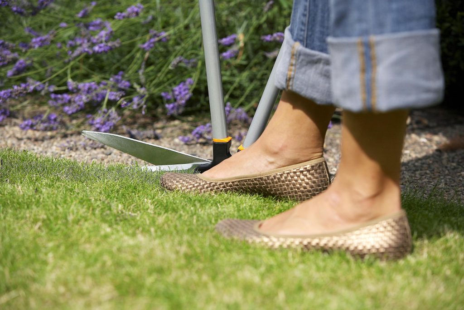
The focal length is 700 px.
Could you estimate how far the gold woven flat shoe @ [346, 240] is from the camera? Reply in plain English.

The camera is separated from the gold woven flat shoe @ [346, 240] by 85.8 centimeters.

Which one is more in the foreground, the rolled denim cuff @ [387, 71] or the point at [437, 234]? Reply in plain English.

Comparing how far the rolled denim cuff @ [387, 71] and the point at [437, 234] are from the camera, the nearer is the rolled denim cuff @ [387, 71].

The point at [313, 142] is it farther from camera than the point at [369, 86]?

Yep

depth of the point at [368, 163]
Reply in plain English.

The point at [368, 163] sits 83.6 centimeters from the camera.

